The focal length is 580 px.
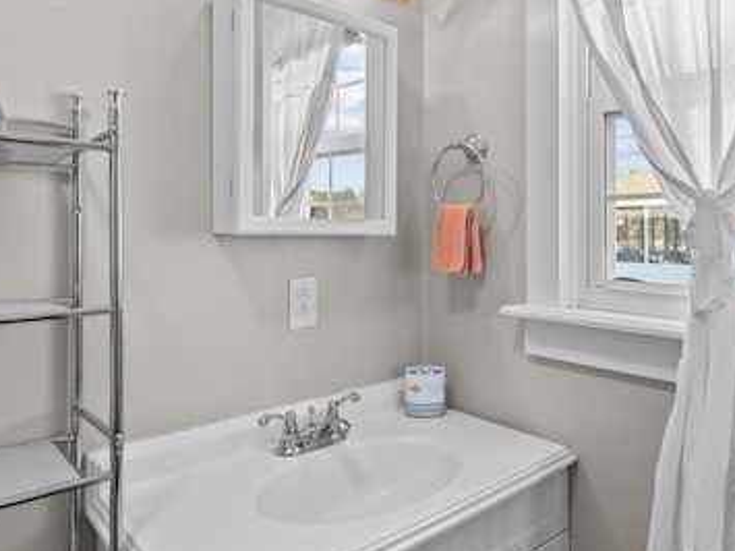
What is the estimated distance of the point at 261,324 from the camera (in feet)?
4.91

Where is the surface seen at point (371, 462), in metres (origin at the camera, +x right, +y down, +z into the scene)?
(0.02, 0.45, 1.47)

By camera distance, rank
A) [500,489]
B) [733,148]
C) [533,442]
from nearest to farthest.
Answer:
[733,148]
[500,489]
[533,442]

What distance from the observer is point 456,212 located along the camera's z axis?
1.55 meters

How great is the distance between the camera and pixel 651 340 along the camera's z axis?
1.18 m

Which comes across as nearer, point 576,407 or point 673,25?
point 673,25

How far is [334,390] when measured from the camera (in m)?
1.63

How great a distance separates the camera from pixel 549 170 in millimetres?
1412

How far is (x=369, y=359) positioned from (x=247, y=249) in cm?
48

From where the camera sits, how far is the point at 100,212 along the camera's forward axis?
1267mm

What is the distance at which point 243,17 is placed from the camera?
1.30 meters

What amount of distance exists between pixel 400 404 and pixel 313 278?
0.46 m

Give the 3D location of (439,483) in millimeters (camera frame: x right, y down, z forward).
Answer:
(176, 475, 1380)

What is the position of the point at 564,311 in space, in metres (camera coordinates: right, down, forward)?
(0.48, 0.09, 1.36)

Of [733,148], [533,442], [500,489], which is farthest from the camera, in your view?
[533,442]

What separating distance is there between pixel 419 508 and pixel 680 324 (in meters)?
0.64

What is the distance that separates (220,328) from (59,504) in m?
0.43

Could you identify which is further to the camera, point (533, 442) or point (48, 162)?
point (533, 442)

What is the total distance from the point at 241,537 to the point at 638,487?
82 centimetres

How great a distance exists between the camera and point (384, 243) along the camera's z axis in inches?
67.0

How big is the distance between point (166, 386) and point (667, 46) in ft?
4.11

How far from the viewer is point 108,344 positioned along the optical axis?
1.30 m

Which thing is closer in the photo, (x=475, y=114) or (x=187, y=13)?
(x=187, y=13)
